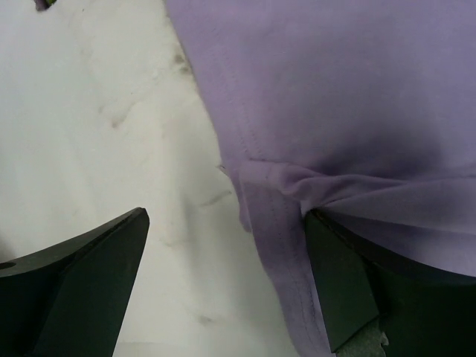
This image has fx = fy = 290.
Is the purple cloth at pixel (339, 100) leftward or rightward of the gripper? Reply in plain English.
The purple cloth lies to the gripper's right.
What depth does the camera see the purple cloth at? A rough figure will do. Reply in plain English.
Measured from the camera, the purple cloth is 5 in away.
